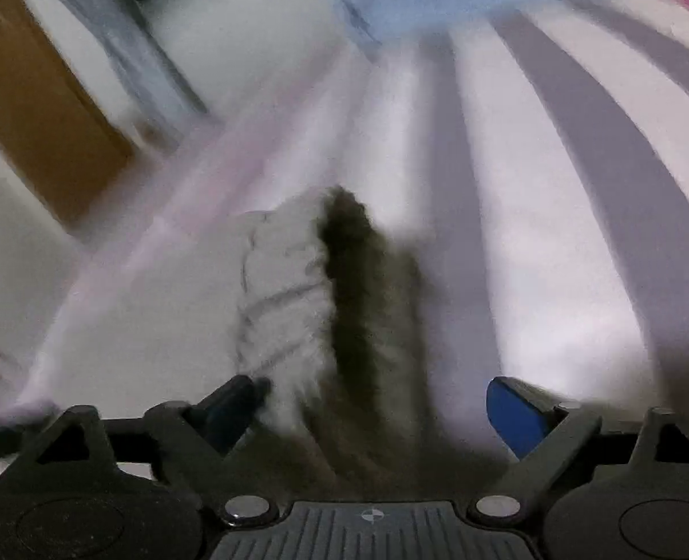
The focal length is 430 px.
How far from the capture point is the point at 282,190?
365mm

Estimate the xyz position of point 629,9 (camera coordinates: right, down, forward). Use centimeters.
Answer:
(28.2, -27.6, 29.3)

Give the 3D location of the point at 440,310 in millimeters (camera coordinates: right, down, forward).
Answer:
(41, 13, 181)

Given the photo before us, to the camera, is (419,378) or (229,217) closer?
(419,378)

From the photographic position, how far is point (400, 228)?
0.24 metres

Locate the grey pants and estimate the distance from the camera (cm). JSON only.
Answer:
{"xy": [310, 286], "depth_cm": 15.3}

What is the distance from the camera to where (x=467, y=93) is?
31.4 cm

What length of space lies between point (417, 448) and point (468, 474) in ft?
0.07

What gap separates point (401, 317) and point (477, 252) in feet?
0.17

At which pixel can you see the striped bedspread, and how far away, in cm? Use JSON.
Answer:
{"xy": [630, 205], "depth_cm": 15.8}

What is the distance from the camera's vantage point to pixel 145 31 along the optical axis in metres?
1.34

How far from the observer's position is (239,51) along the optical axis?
141.3 centimetres

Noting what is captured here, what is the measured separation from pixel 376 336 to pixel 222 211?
306 mm

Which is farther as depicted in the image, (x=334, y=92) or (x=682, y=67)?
(x=334, y=92)

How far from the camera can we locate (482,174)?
0.753ft

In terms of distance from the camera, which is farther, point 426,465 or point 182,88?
point 182,88

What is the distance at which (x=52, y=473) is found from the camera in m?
0.06

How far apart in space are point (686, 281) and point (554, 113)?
156mm

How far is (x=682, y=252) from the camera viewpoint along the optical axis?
0.13 meters
